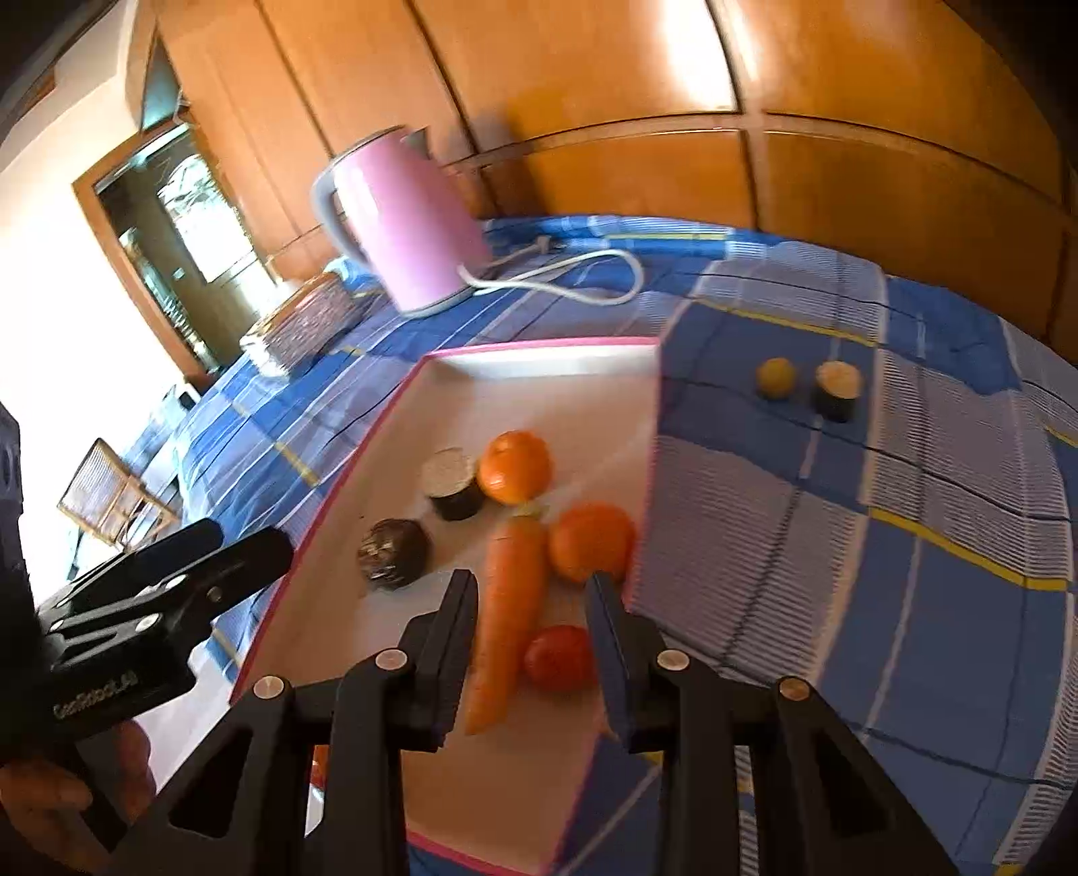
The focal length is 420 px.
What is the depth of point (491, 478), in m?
0.218
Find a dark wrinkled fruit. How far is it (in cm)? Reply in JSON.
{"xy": [395, 552], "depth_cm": 20.6}
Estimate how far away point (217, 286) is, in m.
2.898
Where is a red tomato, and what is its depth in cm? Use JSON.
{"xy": [559, 664], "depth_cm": 14.7}
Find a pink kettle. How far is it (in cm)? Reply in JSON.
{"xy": [405, 211], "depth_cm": 38.8}
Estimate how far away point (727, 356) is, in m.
0.268
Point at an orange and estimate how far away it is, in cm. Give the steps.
Pixel: (514, 472)
Edges: (480, 484), (547, 451)
Apparent size = √((547 - 480)² + (484 - 451)²) = 75 px
Actual size ≈ 4.0 cm
Distance from the camera = focal length · actual size / apparent size = 420 · 4.0 / 75 = 22.4 cm
